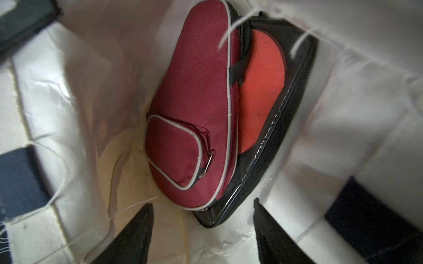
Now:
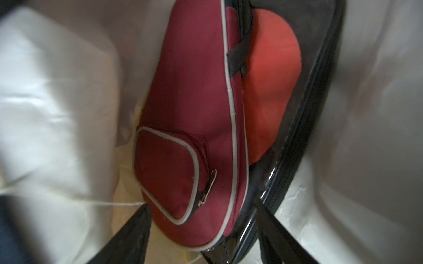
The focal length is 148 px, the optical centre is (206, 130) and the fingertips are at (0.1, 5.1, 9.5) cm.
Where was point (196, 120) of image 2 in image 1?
[200, 115]
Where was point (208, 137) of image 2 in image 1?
[209, 129]
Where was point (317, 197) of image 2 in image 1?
[278, 183]
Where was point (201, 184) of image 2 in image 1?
[202, 163]
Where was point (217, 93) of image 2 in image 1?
[219, 97]
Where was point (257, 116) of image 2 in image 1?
[246, 119]
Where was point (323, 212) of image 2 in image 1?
[280, 190]
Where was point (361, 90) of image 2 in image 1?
[313, 112]
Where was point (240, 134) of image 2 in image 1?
[233, 130]
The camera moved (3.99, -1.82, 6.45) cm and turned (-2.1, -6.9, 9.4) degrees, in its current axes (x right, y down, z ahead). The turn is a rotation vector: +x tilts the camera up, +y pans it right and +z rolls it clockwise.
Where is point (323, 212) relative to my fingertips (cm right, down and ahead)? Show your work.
Same point in image 1: (280, 190)
Lens distortion: small
Corrected for the turn = (280, 190) rotated by (2.1, 6.9, -9.4) degrees = (312, 173)
Disparity in y = 173 - 212 = -39 px
Pixels from centre = 173 - 130 = 43 px
Depth = (focal length * move down - pixels from centre * move ahead) / disparity = (148 * (-1.82) - 43 * 6.45) / (-39) = (-269.36 - 277.35) / (-39) = -546.71 / (-39) = 14.0 cm
Right of the camera ~ 11.1 cm
Down from the camera ~ 7.3 cm
Offset = (right, down, depth) - fingertips = (11.1, 7.3, 14.0) - (0.1, 5.1, 9.5) = (11.0, 2.2, 4.5) cm
If I closed now, would that point be between the fingertips? no
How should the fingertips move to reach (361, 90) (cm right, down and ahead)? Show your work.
Same point in image 1: (313, 112)
Lens distortion: small
Corrected for the turn = (313, 112) rotated by (2.1, 6.9, -9.4) degrees = (338, 84)
Disparity in x = 338 - 361 = -23 px
Pixels from centre = 338 - 206 = 132 px
Depth = (focal length * move right - pixels from centre * move ahead) / disparity = (148 * 3.99 - 132 * 6.45) / (-23) = (590.52 - 851.4) / (-23) = -260.88 / (-23) = 11.3 cm
Right of the camera ~ 11.9 cm
Down from the camera ~ -2.8 cm
Offset = (right, down, depth) - fingertips = (11.9, -2.8, 11.3) - (0.1, 5.1, 9.5) = (11.8, -7.9, 1.8) cm
If I closed now, would that point be between the fingertips? no
